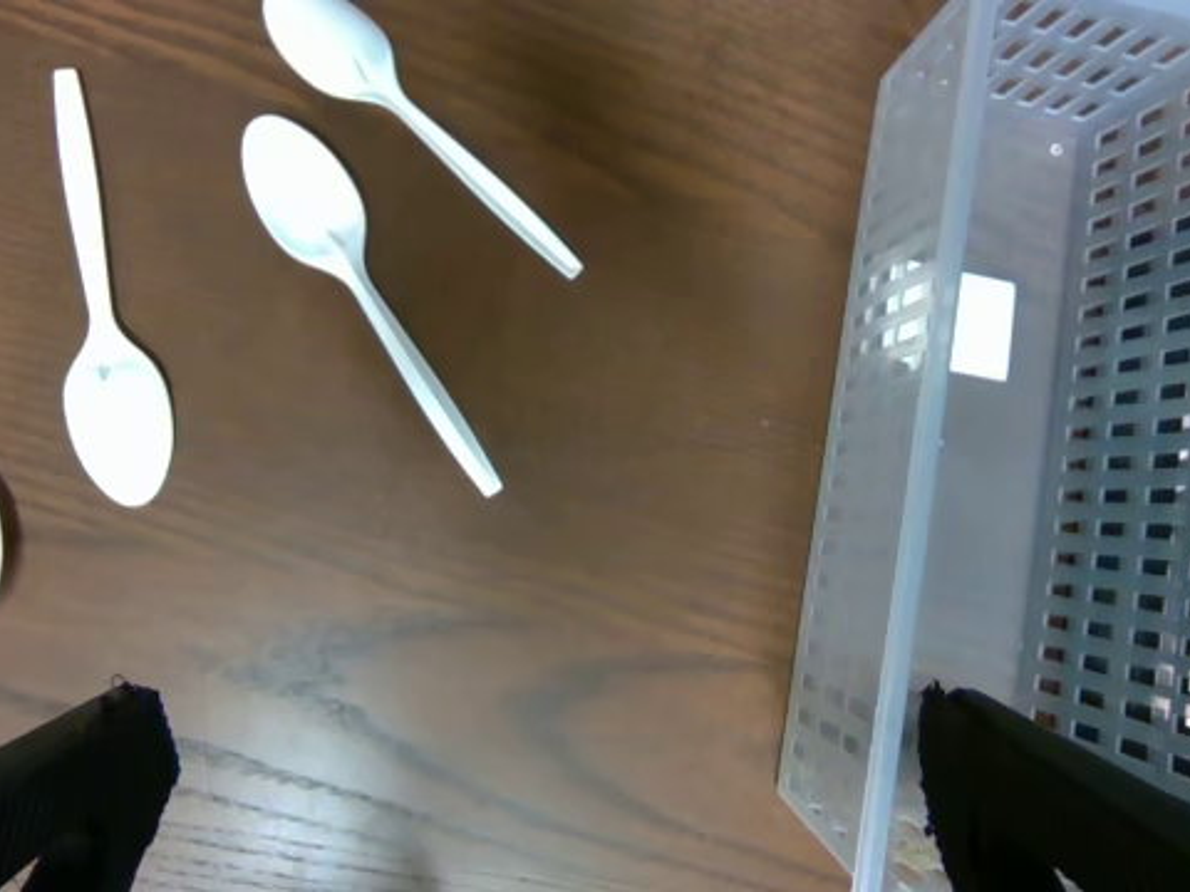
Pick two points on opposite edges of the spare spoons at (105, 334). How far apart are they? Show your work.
Actual size: about 17.1 cm
Opposite edges: (61, 69), (134, 507)
Apparent size = sqrt((134 - 61)^2 + (507 - 69)^2) = 444 px
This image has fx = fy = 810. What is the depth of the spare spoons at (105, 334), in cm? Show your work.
Distance = focal length * actual size / apparent size = 810 * 17.1 / 444 = 31.2 cm
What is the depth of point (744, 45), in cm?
34.9
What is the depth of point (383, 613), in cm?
31.2
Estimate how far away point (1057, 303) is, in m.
0.359
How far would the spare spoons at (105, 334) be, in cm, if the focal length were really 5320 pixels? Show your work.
Distance = focal length * actual size / apparent size = 5320 * 17.1 / 444 = 204.9 cm
